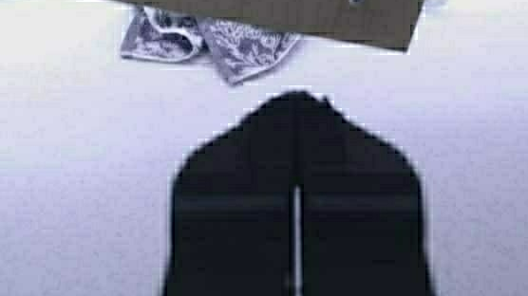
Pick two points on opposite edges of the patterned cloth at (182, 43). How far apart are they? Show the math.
Real size ≈ 17.6 cm
Edge pixels: (126, 32), (278, 62)
Size in the image = √((278 - 126)² + (62 - 32)²) = 155 px
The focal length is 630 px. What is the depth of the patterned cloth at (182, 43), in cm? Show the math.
Depth = focal length · real size / size in the image = 630 · 17.6 / 155 = 71.5 cm
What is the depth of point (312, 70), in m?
0.748
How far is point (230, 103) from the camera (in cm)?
69.9
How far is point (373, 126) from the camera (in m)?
0.699
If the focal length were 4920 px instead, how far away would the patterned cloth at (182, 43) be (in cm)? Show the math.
Depth = focal length · real size / size in the image = 4920 · 17.6 / 155 = 558.7 cm
